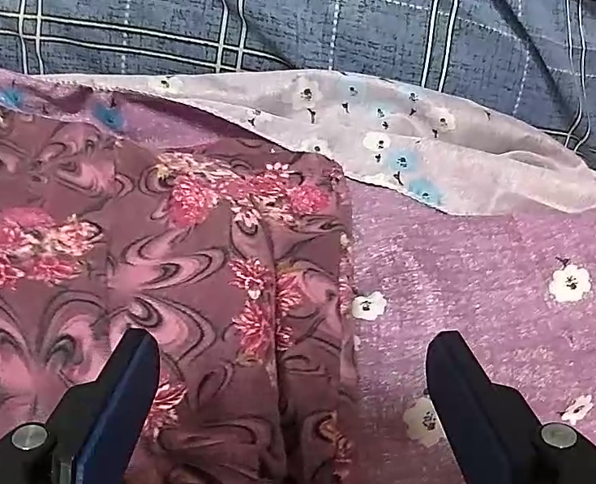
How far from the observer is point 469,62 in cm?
34.3

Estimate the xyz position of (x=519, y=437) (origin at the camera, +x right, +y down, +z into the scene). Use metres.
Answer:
(0.039, 0.035, 0.078)

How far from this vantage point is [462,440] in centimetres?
9.2

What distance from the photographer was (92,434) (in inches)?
3.08

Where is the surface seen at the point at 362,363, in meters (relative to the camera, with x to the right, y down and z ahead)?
(0.029, 0.055, 0.222)

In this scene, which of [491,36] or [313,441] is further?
[491,36]

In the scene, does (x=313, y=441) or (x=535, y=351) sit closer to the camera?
(x=313, y=441)

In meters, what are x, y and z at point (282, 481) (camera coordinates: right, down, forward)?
(-0.005, 0.082, 0.156)

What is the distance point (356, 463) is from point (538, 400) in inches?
3.93

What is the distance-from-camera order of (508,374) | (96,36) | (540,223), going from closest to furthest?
(508,374) < (540,223) < (96,36)

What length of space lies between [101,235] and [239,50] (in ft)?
0.607

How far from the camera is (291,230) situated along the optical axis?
26.0 cm

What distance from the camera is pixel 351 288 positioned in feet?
0.806

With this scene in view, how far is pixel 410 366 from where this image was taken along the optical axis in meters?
0.222

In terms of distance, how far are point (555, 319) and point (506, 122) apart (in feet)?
0.542

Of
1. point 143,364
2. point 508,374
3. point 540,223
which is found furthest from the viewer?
point 540,223

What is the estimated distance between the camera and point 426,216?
275 millimetres

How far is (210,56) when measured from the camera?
338 millimetres

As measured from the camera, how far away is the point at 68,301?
19.0cm

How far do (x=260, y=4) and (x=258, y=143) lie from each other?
10.2 cm

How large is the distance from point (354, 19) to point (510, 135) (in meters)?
0.140

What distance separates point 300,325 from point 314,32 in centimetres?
21.3

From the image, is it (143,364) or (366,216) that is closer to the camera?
(143,364)
